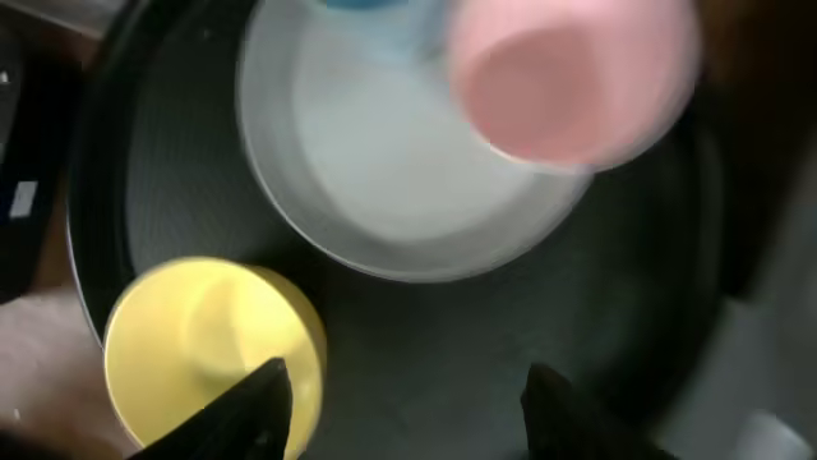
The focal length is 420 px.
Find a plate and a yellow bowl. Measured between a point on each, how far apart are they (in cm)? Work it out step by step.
Plate: at (369, 166), depth ≈ 23.6 cm
Yellow bowl: at (204, 346), depth ≈ 25.5 cm
Offset in the image plane ≈ 15.0 cm
Depth offset = 25.5 − 23.6 = 1.9 cm
Total distance = √(offset in the image plane² + depth offset²) = √(15.0² + 1.9²) = 15.1 cm
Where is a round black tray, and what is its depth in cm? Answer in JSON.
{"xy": [511, 332], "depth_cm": 23.6}
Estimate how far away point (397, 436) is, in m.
0.251
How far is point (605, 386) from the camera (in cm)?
23.0
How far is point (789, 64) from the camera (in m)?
0.205
